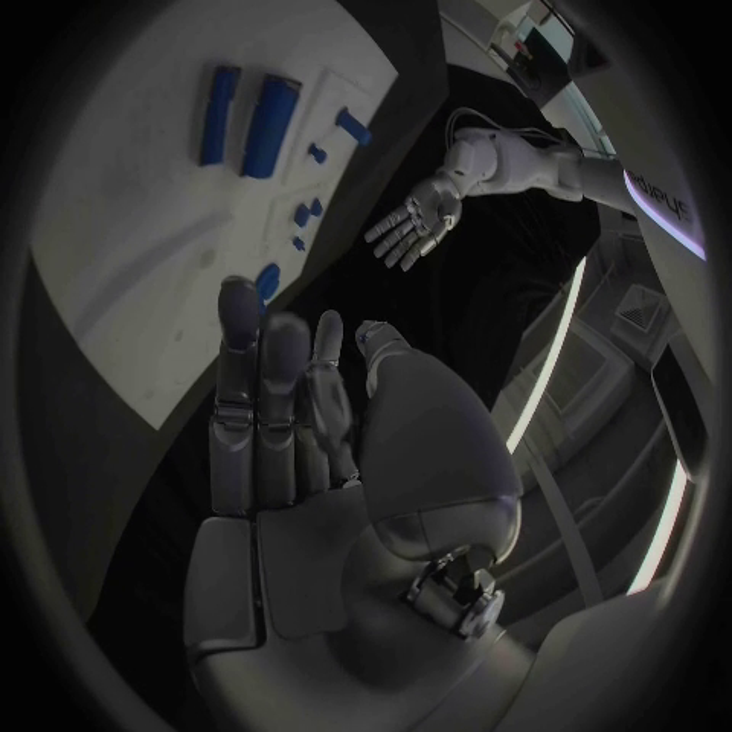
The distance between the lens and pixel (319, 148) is 6.5 inches.
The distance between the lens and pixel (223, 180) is 4.1 inches.
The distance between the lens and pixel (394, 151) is 14.7 inches.
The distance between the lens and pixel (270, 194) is 6.5 inches.
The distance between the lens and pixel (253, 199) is 5.8 inches.
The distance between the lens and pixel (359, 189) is 15.1 inches.
